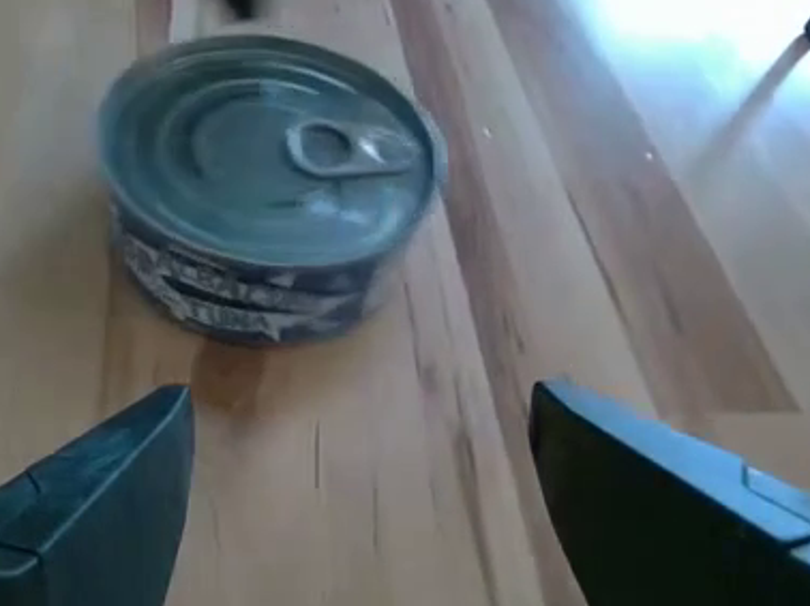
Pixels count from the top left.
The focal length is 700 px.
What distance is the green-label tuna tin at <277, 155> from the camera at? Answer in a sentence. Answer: From the lens, the green-label tuna tin at <277, 155> is about 17.1 centimeters away.
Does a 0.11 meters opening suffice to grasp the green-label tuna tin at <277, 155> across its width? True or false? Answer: true
